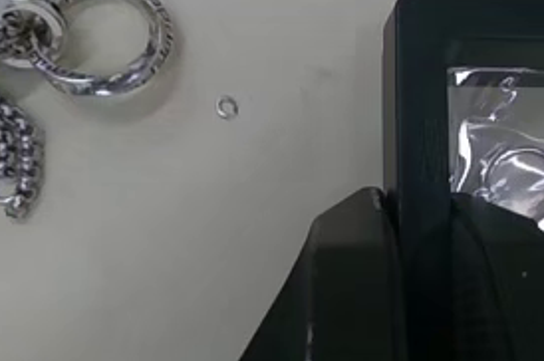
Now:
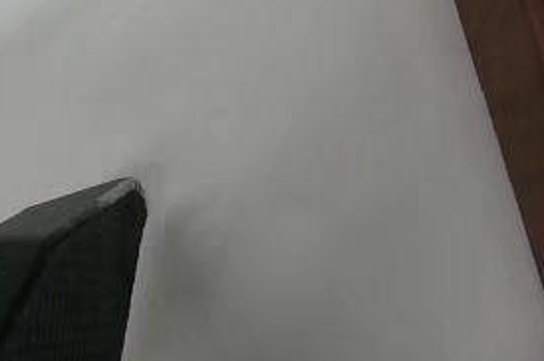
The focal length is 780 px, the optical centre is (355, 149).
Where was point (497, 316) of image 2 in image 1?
out of view
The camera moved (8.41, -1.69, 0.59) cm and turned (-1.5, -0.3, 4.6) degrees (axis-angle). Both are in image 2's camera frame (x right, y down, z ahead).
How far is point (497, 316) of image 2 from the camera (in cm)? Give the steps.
In image 1: out of view, so can't triangulate
Depth ≈ 11.1 cm
